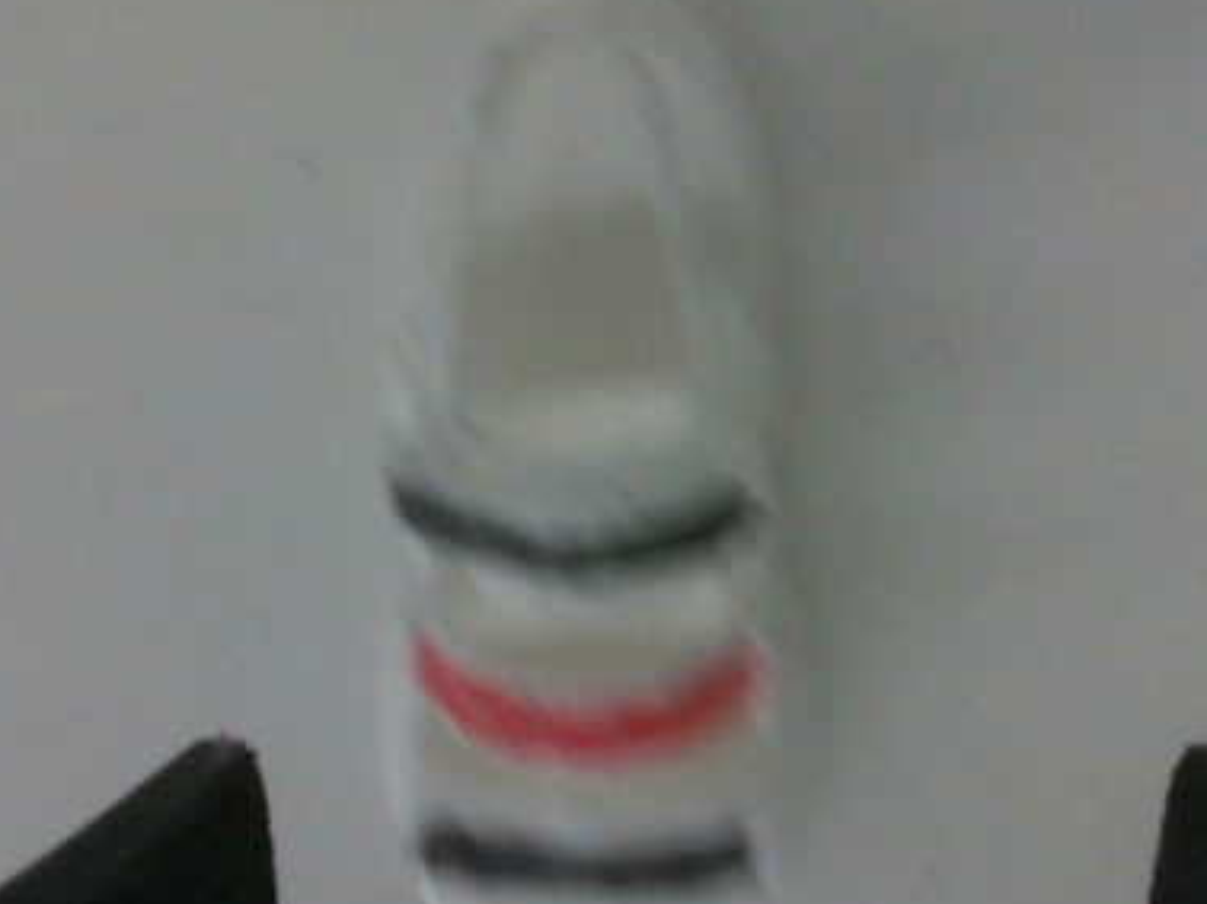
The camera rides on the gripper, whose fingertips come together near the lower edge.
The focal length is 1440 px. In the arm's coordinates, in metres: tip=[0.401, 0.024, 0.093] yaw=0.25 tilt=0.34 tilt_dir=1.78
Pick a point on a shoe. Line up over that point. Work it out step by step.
Shoe: pixel (589, 873)
Where the gripper would land: (666, 726)
Offset right in the picture ≈ -0.010 m
Offset up in the picture ≈ -0.018 m
Picture right, in the arm's axes = (cos(yaw), sin(yaw)) = (cos(0.25), sin(0.25)) = (0.969, 0.247)
Picture up, in the arm's axes = (-sin(yaw), cos(yaw)) = (-0.247, 0.969)
Move = offset right × picture right + offset up × picture up = -0.010 × (0.969, 0.247) + (-0.018) × (-0.247, 0.969) = (-0.005, -0.020) m
Goal = tip + move = (0.401, 0.024) + (-0.005, -0.020) = (0.396, 0.004) m
Distance to move = √((-0.005)² + (-0.020)²) = 0.021 m
Lined up to begin with (within 0.02 m)? 0.021 ≥ 0.02, so no
